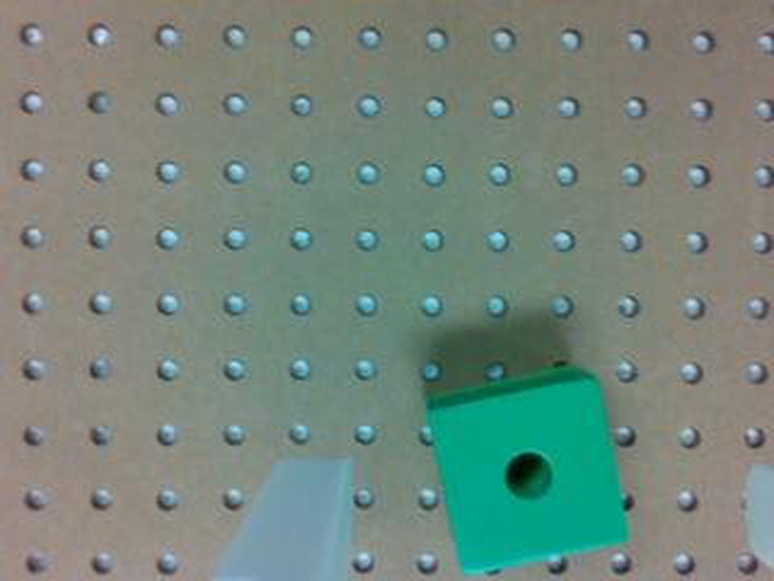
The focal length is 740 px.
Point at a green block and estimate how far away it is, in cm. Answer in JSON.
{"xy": [523, 444], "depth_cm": 25.8}
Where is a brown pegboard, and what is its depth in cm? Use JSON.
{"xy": [66, 68], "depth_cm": 28.0}
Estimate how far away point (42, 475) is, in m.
0.287
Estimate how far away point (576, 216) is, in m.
0.285
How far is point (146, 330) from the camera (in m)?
0.285
